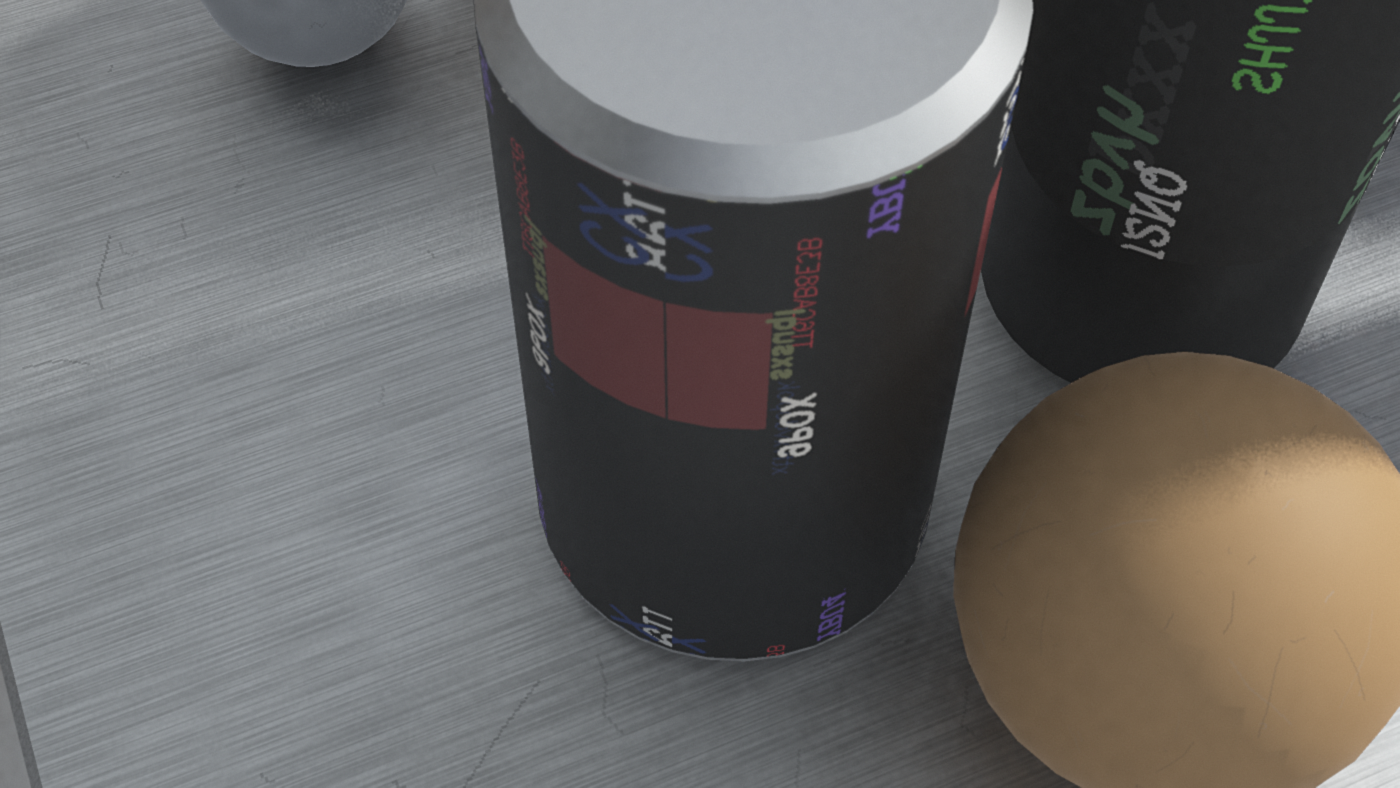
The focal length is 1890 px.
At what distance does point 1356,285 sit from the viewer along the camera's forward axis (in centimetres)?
34.7

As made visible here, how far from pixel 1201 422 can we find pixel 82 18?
24.7 cm

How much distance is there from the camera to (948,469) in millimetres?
325

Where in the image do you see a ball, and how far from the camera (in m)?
(1185, 579), 0.242 m

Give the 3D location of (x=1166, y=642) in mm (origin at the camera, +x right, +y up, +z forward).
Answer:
(60, -32, 243)

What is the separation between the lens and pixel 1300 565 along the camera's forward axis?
24.2cm

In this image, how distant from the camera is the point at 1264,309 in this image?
31.2 centimetres

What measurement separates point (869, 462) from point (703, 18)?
0.237 feet

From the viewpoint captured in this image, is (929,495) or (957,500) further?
(957,500)

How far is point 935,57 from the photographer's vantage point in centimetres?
21.1

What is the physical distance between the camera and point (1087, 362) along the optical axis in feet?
1.075

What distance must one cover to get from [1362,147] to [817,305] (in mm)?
109

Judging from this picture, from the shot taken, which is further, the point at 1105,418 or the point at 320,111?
the point at 320,111

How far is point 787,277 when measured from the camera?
0.217 meters

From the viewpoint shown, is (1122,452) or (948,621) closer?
(1122,452)

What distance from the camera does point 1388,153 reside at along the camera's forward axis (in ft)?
1.198

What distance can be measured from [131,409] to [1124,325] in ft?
0.563

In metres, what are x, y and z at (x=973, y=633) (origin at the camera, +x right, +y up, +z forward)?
(0.039, -0.034, 0.268)
